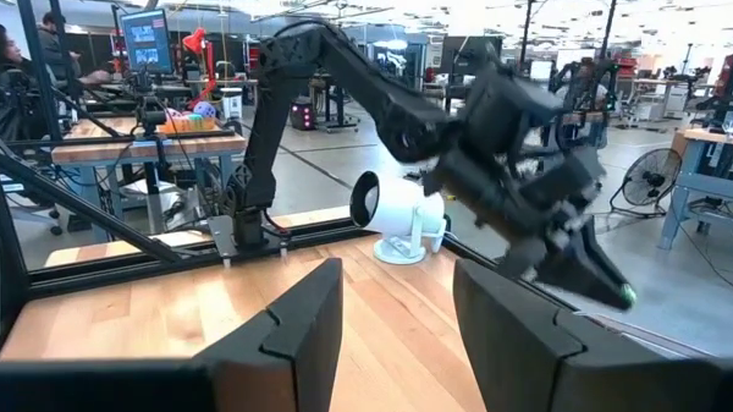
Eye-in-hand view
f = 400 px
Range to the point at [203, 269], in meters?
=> 0.705 m
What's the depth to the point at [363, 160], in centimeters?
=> 473.4 cm
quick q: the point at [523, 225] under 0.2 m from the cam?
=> No
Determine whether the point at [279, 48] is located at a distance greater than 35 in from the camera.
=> No
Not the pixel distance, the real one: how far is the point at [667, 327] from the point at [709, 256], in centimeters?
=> 112.3 cm
